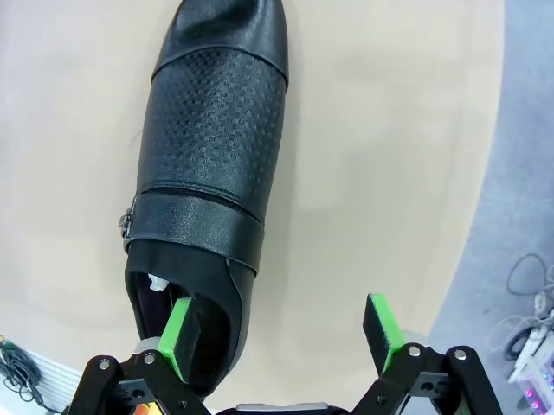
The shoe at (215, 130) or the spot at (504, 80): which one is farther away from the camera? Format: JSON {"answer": "spot at (504, 80)"}
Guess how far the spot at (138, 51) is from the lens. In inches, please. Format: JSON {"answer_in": 7.3}
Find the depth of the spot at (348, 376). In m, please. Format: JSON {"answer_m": 0.285}
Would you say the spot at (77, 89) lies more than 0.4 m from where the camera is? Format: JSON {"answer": false}
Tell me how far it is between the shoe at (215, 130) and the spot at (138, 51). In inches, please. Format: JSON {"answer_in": 4.3}
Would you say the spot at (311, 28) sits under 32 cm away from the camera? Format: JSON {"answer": true}
